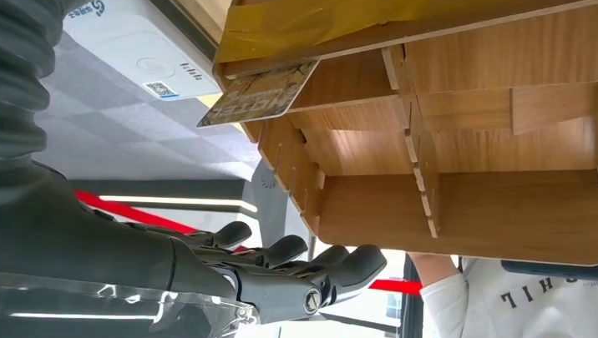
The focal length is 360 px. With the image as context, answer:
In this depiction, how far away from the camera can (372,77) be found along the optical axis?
7.38 inches

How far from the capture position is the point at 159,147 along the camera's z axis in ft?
9.679

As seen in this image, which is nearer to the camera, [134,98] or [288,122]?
[288,122]

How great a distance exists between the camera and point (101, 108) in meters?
2.364

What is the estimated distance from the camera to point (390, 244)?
0.890 feet

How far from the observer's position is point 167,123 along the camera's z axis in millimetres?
2461

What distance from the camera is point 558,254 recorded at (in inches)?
8.65

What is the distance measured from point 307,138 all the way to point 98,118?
8.791 feet

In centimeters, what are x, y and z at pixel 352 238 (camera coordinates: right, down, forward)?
(4.2, 5.5, 28.6)

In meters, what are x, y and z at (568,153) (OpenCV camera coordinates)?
(0.167, -0.009, 0.226)

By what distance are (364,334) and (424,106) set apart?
3.948m

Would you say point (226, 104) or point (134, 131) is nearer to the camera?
point (226, 104)

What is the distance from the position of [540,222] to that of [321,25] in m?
0.184

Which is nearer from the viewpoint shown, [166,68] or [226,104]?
[226,104]

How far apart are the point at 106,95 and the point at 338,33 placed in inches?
93.26

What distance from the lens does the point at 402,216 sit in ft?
0.901

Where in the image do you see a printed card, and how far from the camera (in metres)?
(259, 96), 0.173 metres

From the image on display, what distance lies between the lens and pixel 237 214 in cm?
346.6
